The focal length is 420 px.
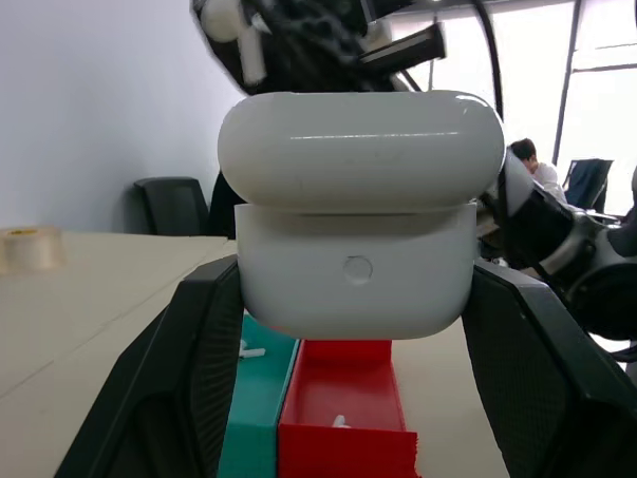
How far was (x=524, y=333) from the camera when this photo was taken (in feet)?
0.22

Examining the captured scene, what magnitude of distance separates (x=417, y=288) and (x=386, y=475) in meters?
0.22

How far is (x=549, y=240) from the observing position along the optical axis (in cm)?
29.6

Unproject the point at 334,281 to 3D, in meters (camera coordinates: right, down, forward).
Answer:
(0.003, 0.009, 0.085)

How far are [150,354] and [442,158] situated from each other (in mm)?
56

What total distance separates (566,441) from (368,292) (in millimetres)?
41

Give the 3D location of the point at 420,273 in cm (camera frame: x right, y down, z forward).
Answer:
(2.0, 0.7, 8.3)

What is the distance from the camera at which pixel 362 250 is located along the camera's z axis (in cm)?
8.3

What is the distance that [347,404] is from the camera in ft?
1.08

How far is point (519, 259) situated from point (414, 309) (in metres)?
0.25

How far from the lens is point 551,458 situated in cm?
6.1

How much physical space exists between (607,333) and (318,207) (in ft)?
1.03

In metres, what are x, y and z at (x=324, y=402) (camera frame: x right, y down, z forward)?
(0.005, 0.130, 0.329)

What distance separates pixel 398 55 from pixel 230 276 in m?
0.13

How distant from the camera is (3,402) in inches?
13.72

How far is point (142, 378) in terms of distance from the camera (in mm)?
61

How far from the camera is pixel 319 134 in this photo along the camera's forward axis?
0.232 feet

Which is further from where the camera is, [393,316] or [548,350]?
[393,316]

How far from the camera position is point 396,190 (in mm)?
73
